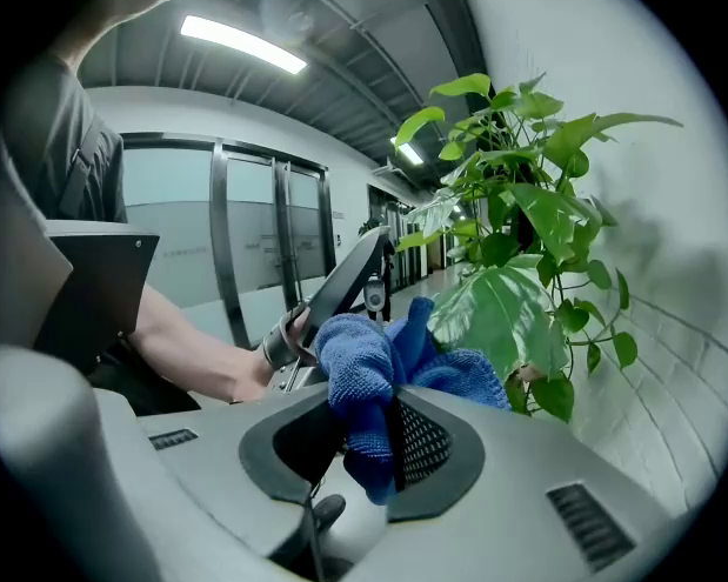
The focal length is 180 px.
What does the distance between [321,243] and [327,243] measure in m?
0.102

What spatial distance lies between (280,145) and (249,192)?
0.888 metres

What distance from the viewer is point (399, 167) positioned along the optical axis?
3664 millimetres

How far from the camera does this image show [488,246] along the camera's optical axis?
1.353ft

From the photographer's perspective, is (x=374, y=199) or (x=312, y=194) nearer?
(x=312, y=194)

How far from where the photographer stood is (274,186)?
2.113m

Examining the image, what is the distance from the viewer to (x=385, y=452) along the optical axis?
0.203 ft

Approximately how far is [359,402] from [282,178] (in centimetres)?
293.5

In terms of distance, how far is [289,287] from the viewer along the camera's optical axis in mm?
2477

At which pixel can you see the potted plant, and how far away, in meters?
(519,227), 0.359 meters

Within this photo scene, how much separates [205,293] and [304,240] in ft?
5.024

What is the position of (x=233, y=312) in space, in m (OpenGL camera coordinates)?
(-1.594, -0.257, -1.888)

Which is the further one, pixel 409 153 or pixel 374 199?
pixel 374 199

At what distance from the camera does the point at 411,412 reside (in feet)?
0.231

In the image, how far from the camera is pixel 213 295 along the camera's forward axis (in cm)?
170.4

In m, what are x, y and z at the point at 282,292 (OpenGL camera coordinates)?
(-1.151, -0.016, -2.398)

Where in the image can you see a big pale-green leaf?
[496, 321]

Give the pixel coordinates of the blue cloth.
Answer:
(366, 368)

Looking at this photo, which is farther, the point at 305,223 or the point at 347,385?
the point at 305,223

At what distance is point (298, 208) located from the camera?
2452 mm
